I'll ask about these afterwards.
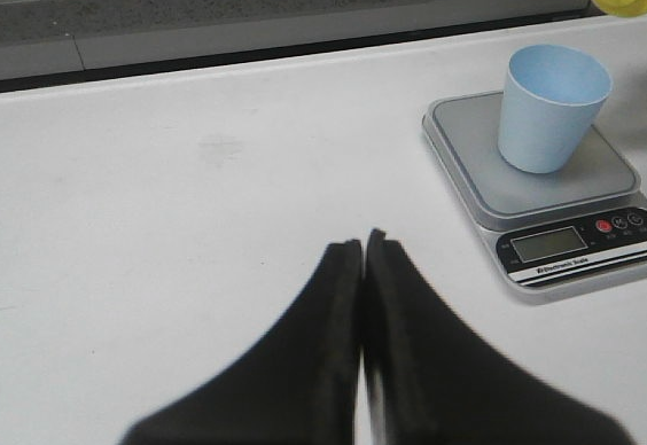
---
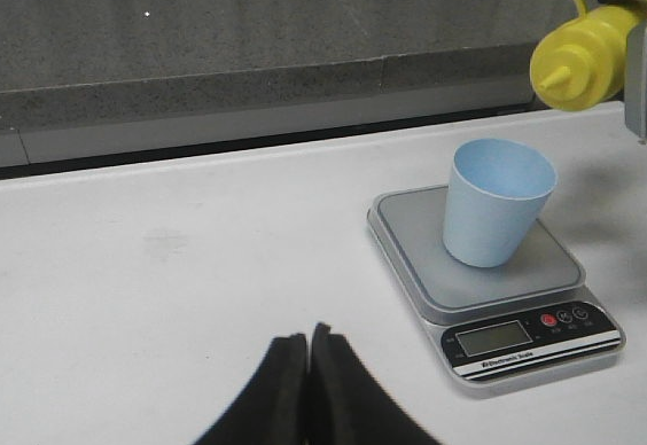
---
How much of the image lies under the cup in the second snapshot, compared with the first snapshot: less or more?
less
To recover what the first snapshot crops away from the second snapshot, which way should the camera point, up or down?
up
